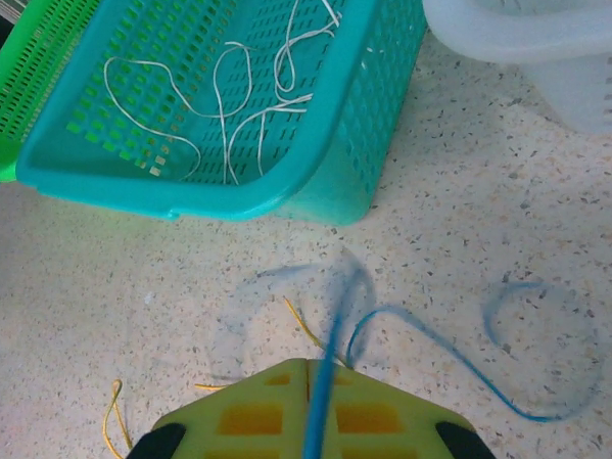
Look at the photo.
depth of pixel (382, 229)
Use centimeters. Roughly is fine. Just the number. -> 23
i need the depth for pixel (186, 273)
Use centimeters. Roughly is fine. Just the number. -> 30
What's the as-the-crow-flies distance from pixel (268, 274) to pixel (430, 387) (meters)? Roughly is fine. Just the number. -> 0.12
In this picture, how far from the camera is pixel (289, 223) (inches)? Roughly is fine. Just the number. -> 10
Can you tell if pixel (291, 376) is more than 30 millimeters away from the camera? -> yes
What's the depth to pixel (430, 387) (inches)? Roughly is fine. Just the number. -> 7
